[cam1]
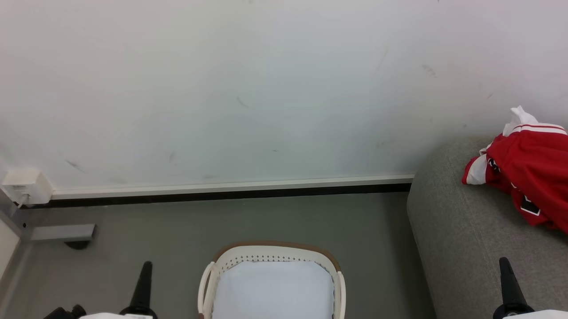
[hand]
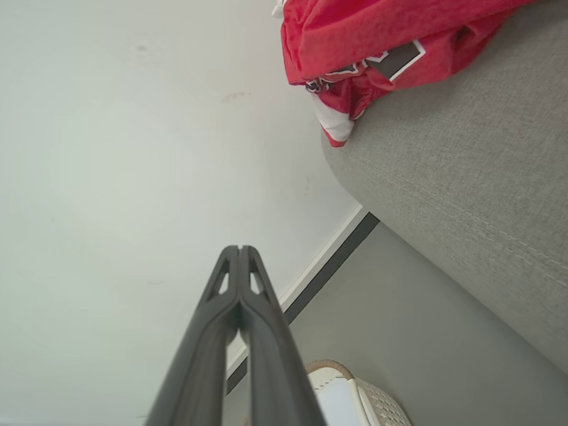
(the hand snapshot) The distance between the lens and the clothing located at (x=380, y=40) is twenty-one centimetres.
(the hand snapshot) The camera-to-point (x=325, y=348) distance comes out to sixty-seven centimetres.
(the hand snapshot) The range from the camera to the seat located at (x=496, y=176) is twenty centimetres.
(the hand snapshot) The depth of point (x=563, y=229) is seventeen centimetres.
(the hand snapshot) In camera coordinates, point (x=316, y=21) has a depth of twenty-three centimetres.
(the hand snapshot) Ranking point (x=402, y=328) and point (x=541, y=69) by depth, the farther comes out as point (x=402, y=328).
